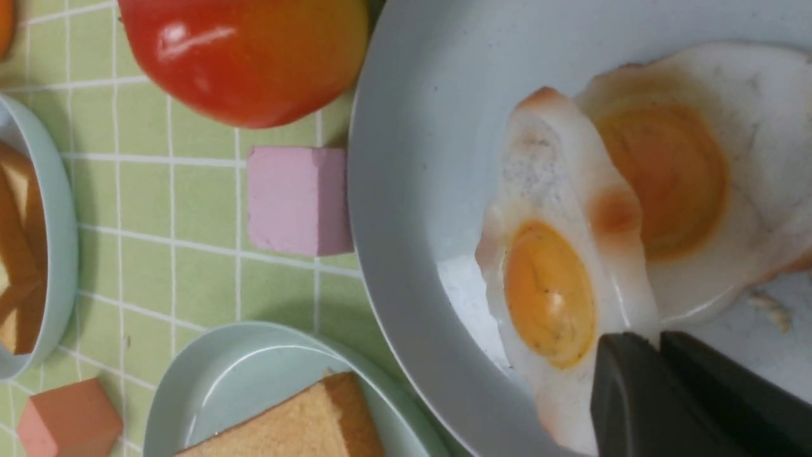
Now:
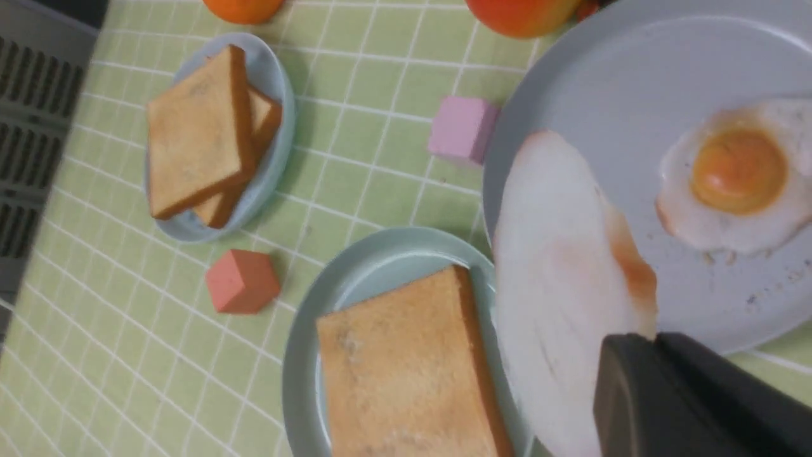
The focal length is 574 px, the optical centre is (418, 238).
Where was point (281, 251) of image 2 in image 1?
[107, 373]
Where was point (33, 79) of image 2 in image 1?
out of view
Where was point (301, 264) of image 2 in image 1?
[132, 388]
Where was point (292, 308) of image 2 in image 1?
[138, 448]
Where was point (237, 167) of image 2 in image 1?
[7, 282]
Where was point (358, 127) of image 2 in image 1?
[141, 187]
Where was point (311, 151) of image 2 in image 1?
[100, 229]
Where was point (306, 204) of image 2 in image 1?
[115, 305]
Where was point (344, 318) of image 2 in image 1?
out of view
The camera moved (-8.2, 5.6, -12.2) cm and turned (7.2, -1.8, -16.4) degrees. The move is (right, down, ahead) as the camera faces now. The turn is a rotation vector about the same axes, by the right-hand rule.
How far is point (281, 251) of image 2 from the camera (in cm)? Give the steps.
Same point in image 1: (107, 373)
Lens distortion: small
With the camera's turn undone = (107, 373) rotated by (-7.2, 1.8, 16.4) degrees = (86, 354)
Shift in x = 86 − 281 = -195 px
Pixels from centre = 86 − 418 = -332 px
Depth = (focal length × move right − pixels from centre × move ahead) ÷ shift = (574 × (-8.2) − (-332) × (-12.2)) ÷ (-195) = (-4706.8 − 4050.4) ÷ (-195) = -8757.2 ÷ (-195) = 44.9 cm
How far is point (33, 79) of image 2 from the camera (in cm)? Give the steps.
Same point in image 1: out of view, so can't triangulate
Depth by eye ≈ 85.8 cm
